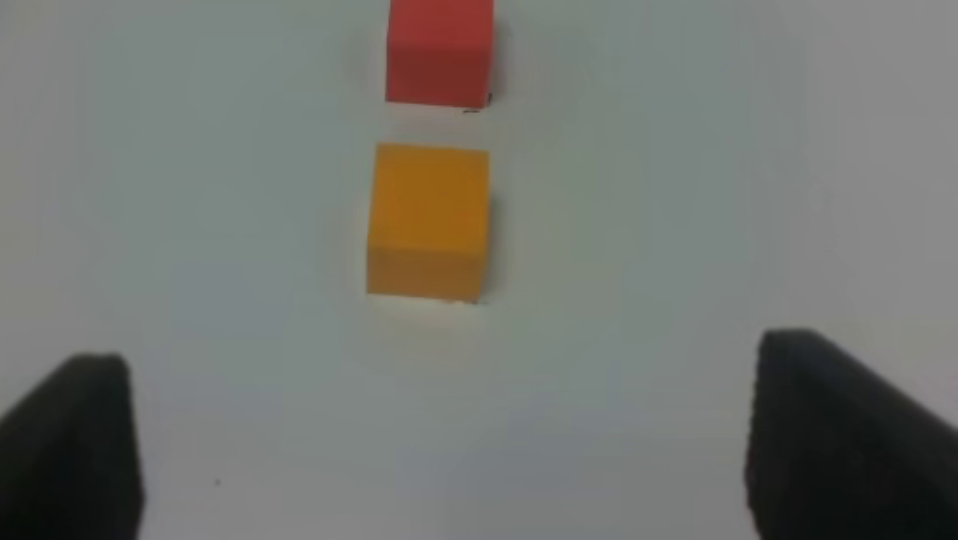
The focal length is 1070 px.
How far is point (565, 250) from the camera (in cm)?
40.6
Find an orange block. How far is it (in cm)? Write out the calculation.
Pixel: (428, 226)
Opposite edges: (423, 296), (436, 148)
Apparent size = √((436 − 423)² + (296 − 148)²) = 149 px
True size ≈ 5.4 cm
Distance = focal length × true size ÷ apparent size = 1070 × 5.4 ÷ 149 = 38.8 cm
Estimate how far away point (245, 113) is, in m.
0.436
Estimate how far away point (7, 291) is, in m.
0.390
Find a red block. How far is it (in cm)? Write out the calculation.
Pixel: (440, 20)
Opposite edges: (389, 32), (493, 39)
Apparent size = √((493 − 389)² + (39 − 32)²) = 104 px
True size ≈ 4.0 cm
Distance = focal length × true size ÷ apparent size = 1070 × 4.0 ÷ 104 = 41.2 cm
